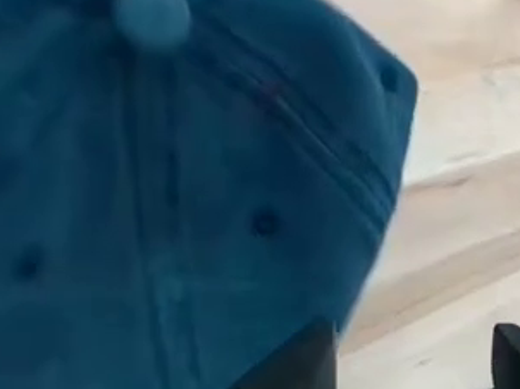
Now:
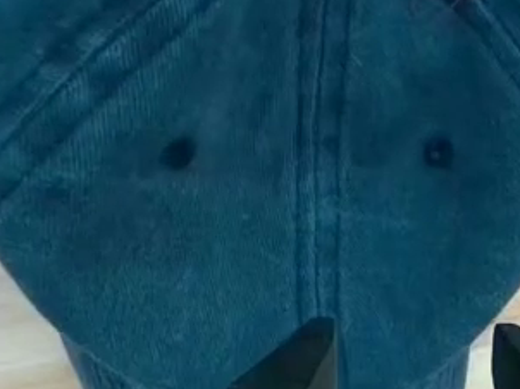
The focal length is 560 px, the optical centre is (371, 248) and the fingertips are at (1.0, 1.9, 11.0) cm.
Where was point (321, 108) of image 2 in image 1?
[157, 203]
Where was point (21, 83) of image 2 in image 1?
out of view
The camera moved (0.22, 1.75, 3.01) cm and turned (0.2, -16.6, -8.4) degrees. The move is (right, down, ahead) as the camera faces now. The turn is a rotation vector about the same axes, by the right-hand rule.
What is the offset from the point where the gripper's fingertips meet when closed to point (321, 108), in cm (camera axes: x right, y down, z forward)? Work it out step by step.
In image 1: (157, 203)
Lens distortion: small
With the camera's turn undone = (157, 203) rotated by (-0.2, 16.6, 8.4) degrees = (336, 190)
Disparity in y = 190 - 108 = 82 px
Pixels from centre = 190 - 248 = -58 px
Depth = (focal length · move down - pixels from centre · move ahead) / disparity = (560 · 1.75 - (-58) · 3.01) / 82 = (980 - (-174.58)) / 82 = 1154.58 / 82 = 14.1 cm
Right of the camera = (x - centre x) · depth / focal length = (321 - 371) · 14.1 / 560 = -1.3 cm
Down from the camera = (y - centre y) · depth / focal length = (108 - 248) · 14.1 / 560 = -3.5 cm
Offset = (right, down, depth) - fingertips = (-1.3, -3.5, 14.1) - (1.0, 1.9, 11.0) = (-2.3, -5.4, 3.1) cm
If I closed now, would that point be between the fingertips? no
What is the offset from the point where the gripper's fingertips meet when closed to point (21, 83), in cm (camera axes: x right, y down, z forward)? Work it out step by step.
In image 1: out of view, so can't triangulate
Depth ≈ 12.1 cm
Right of the camera = (x - centre x) · depth / focal length = (21 - 371) · 12.1 / 560 = -7.6 cm
Down from the camera = (y - centre y) · depth / focal length = (83 - 248) · 12.1 / 560 = -3.6 cm
Offset = (right, down, depth) - fingertips = (-7.6, -3.6, 12.1) - (1.0, 1.9, 11.0) = (-8.6, -5.5, 1.1) cm
If I closed now, would that point be between the fingertips? no
